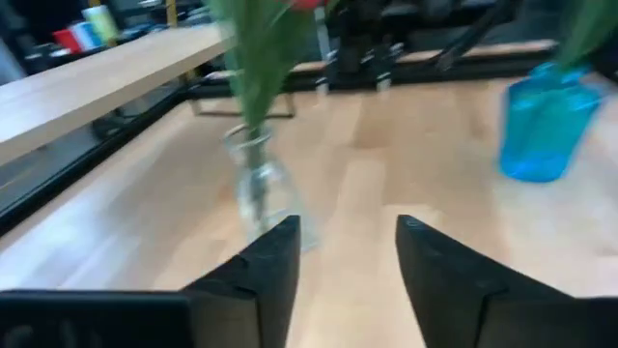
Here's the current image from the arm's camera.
<question>What's the real length of the blue vase, longest dimension?
Options: 10 centimeters | 15 centimeters</question>
<answer>10 centimeters</answer>
<question>How far from the camera would you say the blue vase is?
Options: 11 centimeters | 24 centimeters | 5 centimeters | 53 centimeters</question>
<answer>24 centimeters</answer>
